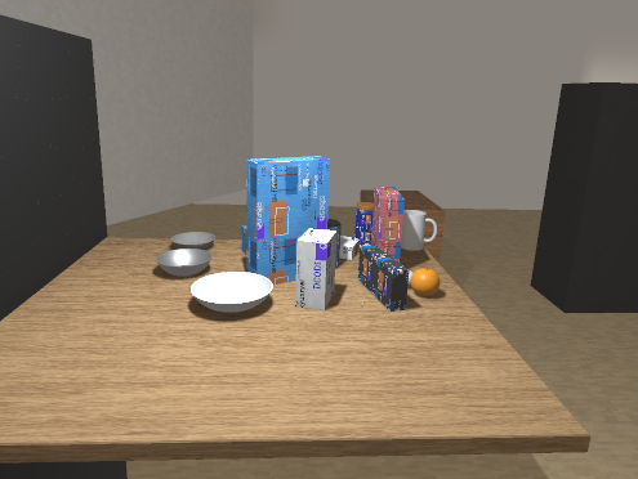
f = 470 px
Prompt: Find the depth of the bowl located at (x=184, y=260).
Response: 1221 mm

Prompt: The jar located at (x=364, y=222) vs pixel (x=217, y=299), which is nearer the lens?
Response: pixel (x=217, y=299)

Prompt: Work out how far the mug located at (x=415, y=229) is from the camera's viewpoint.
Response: 1383 mm

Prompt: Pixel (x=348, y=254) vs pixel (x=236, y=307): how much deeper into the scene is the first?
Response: 369 mm

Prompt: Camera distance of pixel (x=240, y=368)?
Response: 785 mm

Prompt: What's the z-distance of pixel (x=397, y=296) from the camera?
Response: 999 mm

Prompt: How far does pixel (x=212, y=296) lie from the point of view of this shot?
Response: 1030 mm

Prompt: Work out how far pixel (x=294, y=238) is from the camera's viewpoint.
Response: 1118 mm

